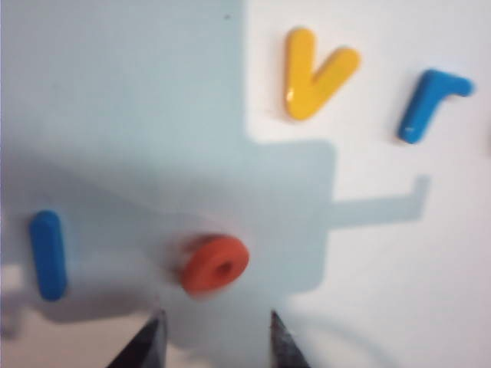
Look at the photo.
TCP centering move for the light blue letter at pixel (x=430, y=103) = Right 6.5 centimetres, up 4.5 centimetres
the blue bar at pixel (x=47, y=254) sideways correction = Left 5.7 centimetres
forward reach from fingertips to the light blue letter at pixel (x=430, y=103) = 4.8 centimetres
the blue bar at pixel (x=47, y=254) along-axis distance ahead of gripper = 2.1 centimetres
